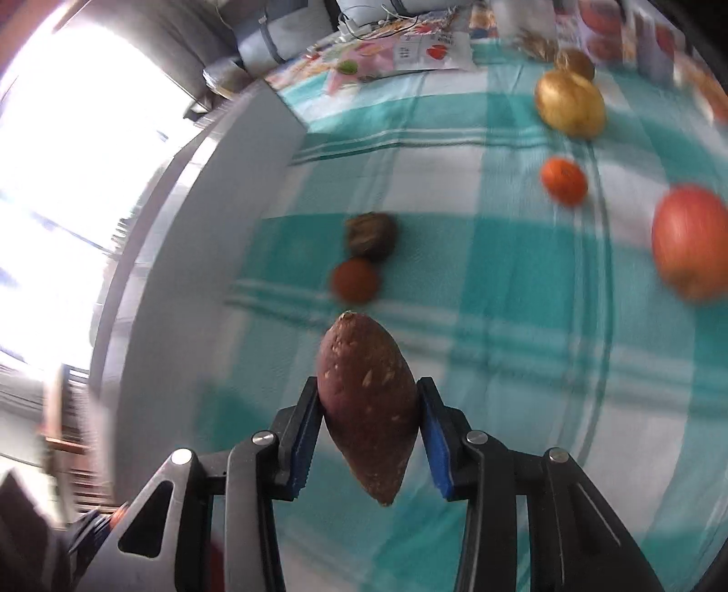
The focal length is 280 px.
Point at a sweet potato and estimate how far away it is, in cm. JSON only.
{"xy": [367, 391], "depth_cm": 8.8}
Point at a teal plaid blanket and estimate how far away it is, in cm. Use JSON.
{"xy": [539, 315], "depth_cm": 13.6}
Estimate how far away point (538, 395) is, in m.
0.124
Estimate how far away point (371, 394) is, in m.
0.088
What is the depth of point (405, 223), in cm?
19.8
